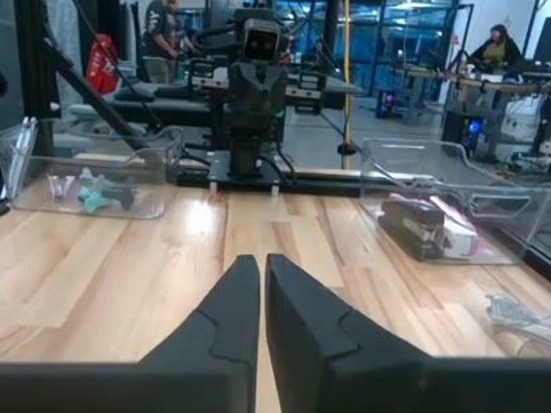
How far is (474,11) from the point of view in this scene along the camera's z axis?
5.255 m

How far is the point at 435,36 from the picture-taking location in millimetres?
5348

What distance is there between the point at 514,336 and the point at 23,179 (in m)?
0.643

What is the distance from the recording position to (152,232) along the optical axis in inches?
22.35

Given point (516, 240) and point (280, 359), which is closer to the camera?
point (280, 359)

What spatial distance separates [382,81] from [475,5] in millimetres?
1290

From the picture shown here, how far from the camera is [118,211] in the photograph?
23.85 inches

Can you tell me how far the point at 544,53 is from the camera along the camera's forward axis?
4.852m

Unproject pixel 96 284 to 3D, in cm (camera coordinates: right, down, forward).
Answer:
(-18.7, 8.2, 43.5)

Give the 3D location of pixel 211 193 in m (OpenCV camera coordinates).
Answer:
(-0.111, -0.022, 0.735)

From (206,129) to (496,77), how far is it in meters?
4.329

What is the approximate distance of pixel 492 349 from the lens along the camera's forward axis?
0.416 meters

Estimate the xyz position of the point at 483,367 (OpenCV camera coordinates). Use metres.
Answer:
(0.017, 0.013, 0.038)

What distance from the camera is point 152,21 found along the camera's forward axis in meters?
3.819

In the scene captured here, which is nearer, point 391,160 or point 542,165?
point 391,160

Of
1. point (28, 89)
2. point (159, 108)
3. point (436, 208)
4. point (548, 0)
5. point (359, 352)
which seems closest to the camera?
point (359, 352)

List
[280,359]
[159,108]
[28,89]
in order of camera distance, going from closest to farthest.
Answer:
[280,359] < [28,89] < [159,108]

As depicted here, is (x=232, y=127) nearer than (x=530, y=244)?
No

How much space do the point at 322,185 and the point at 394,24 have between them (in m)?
5.170

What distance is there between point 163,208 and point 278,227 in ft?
0.557

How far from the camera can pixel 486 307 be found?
485 millimetres

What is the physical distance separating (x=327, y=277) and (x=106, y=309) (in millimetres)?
246

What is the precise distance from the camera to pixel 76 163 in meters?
0.583
